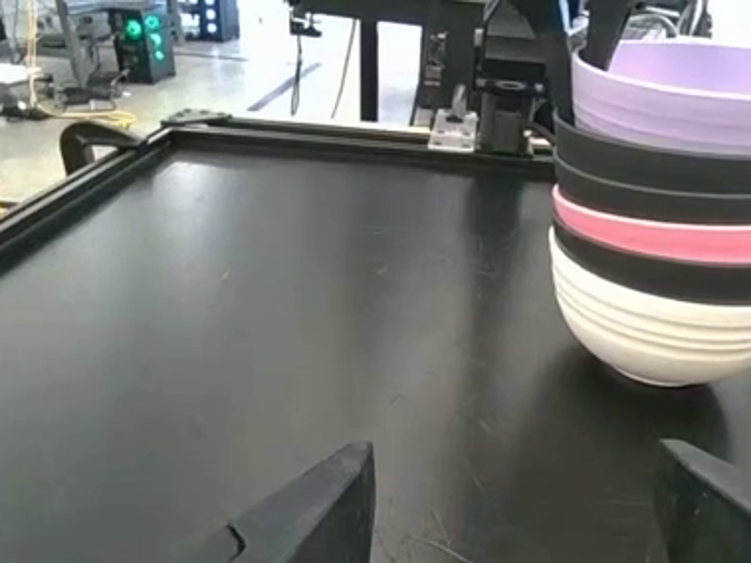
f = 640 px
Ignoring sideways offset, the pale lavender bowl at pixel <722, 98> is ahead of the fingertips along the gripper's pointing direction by 6.4 inches.
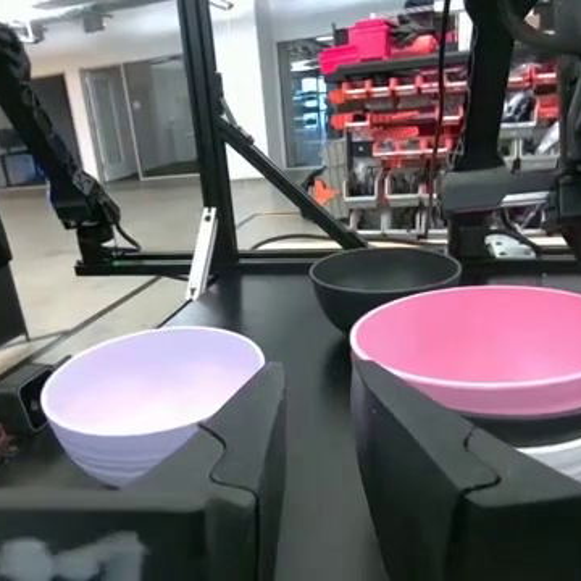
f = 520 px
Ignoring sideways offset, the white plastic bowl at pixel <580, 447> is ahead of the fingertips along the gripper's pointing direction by 4.5 inches.
